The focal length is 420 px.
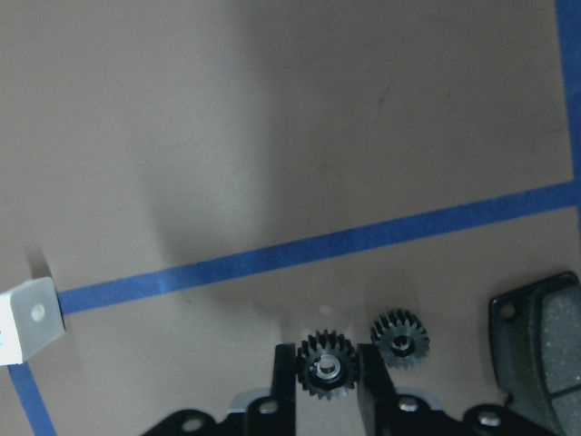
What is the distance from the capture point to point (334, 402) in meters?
0.181

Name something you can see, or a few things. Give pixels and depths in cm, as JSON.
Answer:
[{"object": "small black bearing gear", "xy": [327, 374], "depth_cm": 14.6}]

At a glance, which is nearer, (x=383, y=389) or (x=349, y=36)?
(x=383, y=389)

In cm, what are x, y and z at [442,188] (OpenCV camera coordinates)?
(5.7, -1.1, 16.1)

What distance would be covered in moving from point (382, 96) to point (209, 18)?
2.66 inches

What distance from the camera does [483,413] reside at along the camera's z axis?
0.347 feet

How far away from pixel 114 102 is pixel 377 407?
136 millimetres

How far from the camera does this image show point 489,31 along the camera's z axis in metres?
0.148

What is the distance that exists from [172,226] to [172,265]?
0.016 meters

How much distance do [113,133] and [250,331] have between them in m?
0.094

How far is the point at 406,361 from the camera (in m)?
0.166

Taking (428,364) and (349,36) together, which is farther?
(428,364)

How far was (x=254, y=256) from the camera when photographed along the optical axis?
167mm

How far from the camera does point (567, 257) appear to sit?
0.548 feet

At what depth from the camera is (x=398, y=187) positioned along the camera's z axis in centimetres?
16.1

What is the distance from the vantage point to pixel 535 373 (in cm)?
16.8

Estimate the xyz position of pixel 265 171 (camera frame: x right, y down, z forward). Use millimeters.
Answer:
(-11, -17, 160)

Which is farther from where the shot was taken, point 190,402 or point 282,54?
point 190,402
